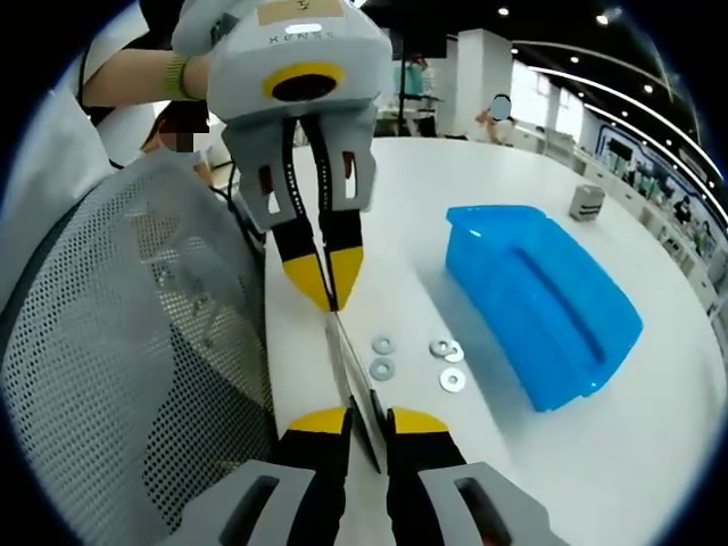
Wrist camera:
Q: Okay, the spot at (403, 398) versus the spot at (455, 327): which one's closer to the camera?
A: The spot at (403, 398) is closer.
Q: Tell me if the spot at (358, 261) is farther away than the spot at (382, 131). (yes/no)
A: no
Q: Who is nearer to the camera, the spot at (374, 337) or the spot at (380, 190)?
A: Going with the spot at (374, 337).
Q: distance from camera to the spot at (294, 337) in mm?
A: That's 162 millimetres.
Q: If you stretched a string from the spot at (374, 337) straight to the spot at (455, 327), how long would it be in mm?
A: They're about 59 millimetres apart.
